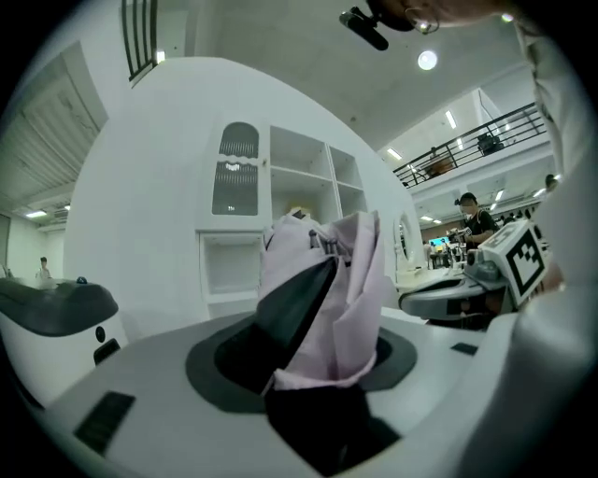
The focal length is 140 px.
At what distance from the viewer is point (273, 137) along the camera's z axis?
757mm

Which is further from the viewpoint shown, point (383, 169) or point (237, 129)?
point (383, 169)

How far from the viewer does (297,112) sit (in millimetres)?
1131

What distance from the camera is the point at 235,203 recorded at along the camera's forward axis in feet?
1.70

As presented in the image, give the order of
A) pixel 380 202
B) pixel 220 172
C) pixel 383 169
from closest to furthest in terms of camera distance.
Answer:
pixel 220 172
pixel 380 202
pixel 383 169

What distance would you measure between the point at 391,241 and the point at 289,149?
1.35 m

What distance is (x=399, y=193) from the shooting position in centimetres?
179.9

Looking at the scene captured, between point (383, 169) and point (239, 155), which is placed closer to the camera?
point (239, 155)

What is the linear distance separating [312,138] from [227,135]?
52.3cm

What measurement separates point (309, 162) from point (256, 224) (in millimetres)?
754

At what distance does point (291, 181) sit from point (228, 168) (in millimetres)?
349

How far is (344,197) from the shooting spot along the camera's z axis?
98.0 centimetres

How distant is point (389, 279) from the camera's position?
47.71 inches

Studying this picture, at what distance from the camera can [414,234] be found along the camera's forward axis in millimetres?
1715

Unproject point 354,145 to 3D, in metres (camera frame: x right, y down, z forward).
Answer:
(0.674, -1.167, 1.473)

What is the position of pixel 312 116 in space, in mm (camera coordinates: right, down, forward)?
(140, -1331, 1222)

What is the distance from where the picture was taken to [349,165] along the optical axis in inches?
39.57

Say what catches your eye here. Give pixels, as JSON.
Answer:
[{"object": "umbrella", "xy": [329, 297]}]
